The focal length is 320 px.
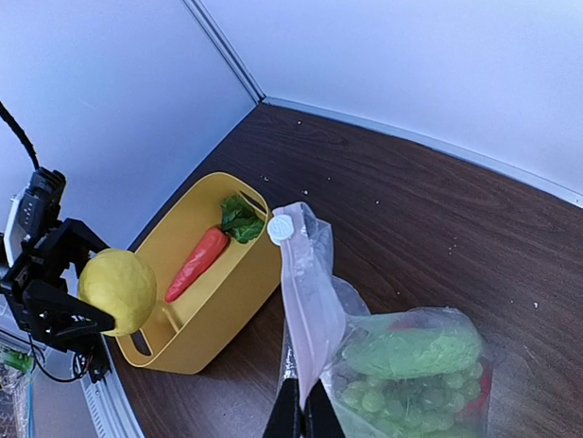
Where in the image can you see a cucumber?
[407,354]

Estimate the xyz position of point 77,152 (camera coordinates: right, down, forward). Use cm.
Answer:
(-51.4, -15.7, 63.9)

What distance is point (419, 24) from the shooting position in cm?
35.1

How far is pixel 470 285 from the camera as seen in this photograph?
0.35 meters

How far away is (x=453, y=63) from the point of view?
364mm

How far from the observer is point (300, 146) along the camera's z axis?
656mm

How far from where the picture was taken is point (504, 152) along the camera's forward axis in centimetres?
41.0

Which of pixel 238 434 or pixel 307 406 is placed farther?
pixel 238 434

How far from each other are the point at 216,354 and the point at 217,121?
63.8 centimetres

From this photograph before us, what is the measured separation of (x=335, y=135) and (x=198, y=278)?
383 millimetres

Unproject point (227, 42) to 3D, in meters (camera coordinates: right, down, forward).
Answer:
(-0.172, -0.465, 0.748)

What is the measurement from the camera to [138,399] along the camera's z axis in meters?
0.48

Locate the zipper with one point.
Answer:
(299, 306)

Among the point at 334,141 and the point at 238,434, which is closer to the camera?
the point at 238,434

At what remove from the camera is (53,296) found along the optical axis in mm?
202

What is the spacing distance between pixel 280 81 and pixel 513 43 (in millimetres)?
573

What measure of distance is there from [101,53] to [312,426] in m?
0.81

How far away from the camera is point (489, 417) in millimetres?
259

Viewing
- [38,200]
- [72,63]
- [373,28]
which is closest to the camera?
[38,200]
